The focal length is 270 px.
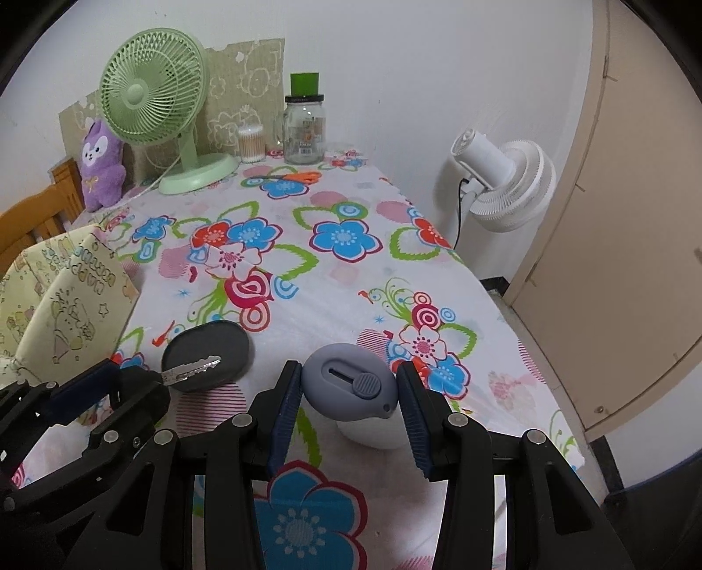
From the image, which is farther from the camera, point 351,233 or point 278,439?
point 351,233

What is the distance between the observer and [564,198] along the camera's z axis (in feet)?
2.52

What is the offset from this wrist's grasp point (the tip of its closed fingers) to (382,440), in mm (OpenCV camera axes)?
(21, 54, 28)

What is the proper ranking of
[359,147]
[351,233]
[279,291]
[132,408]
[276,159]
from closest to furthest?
[132,408] → [279,291] → [351,233] → [276,159] → [359,147]

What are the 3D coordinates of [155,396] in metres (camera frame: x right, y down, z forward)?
(-0.092, 0.046, 0.099)

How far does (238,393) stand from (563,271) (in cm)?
122.6

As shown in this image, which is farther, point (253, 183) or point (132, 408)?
point (253, 183)

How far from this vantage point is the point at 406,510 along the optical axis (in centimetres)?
12.6

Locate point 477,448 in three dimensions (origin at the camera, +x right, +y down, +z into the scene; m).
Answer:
(0.036, 0.041, 0.061)

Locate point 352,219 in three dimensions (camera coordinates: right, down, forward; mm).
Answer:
(4, -102, 332)

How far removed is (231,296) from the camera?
0.767 ft

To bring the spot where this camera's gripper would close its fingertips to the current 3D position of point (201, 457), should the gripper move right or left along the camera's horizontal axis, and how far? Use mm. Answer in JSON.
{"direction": "left", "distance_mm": 45}

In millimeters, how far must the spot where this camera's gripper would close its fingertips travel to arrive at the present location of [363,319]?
99

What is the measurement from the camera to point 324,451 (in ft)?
0.50

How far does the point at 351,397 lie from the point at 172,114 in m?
0.45

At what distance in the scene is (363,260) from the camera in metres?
0.28

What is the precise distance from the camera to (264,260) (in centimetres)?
27.0

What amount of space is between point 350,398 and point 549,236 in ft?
3.98

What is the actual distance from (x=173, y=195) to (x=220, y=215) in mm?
168

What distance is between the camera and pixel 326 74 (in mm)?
441

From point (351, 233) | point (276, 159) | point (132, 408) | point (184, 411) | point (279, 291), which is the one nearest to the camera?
point (132, 408)

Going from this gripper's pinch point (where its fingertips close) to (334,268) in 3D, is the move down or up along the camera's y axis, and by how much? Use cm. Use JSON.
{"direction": "up", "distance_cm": 6.8}

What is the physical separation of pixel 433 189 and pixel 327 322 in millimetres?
691

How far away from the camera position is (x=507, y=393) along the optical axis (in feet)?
0.59

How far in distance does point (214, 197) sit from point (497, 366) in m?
0.44

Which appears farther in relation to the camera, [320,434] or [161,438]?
[320,434]

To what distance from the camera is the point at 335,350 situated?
12.1 cm
